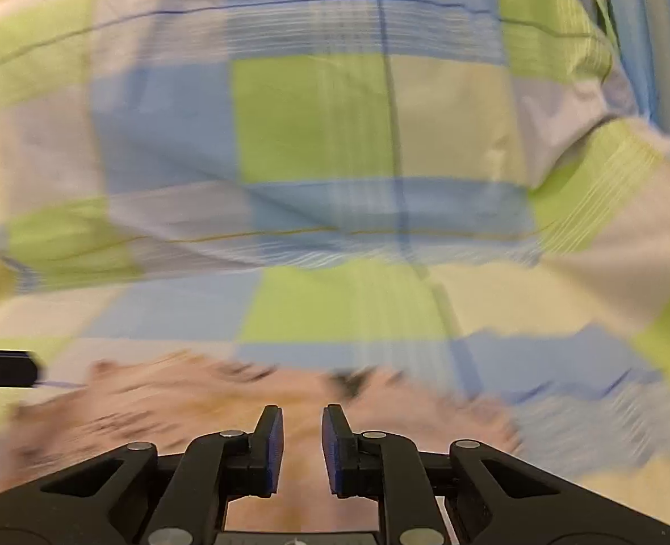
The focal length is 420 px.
measured depth of the checked bedsheet at (x=347, y=298): 39.2 centimetres
the pillow at (x=301, y=122) range from camera: 45.1 centimetres
viewer distance to point (x=210, y=374): 24.7 centimetres
lens-to-point (x=24, y=302) distance: 45.6 centimetres
nearest pick (point (x=218, y=366), point (x=264, y=328)): point (x=218, y=366)
point (x=583, y=395)-point (x=55, y=163) closer to camera: point (x=583, y=395)
point (x=302, y=39) observed depth: 42.8 centimetres
